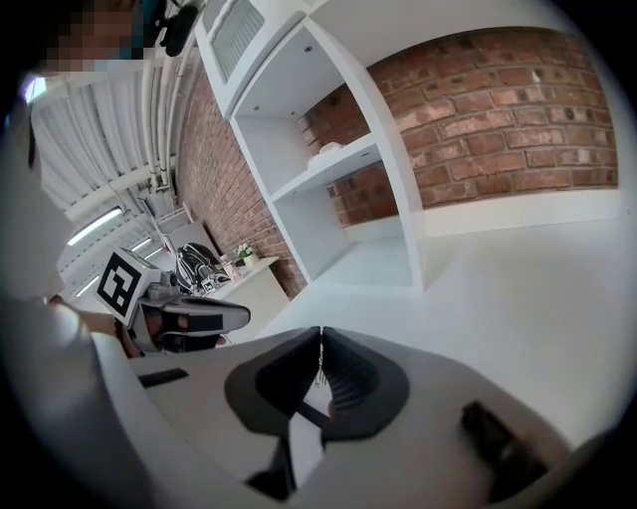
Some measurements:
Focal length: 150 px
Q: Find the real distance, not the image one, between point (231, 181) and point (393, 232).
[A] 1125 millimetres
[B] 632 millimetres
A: A
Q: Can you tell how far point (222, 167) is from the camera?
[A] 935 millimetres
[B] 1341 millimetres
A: A
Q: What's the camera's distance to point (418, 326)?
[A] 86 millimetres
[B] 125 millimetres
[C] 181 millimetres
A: C
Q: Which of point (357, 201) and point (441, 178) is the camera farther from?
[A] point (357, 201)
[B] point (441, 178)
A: A
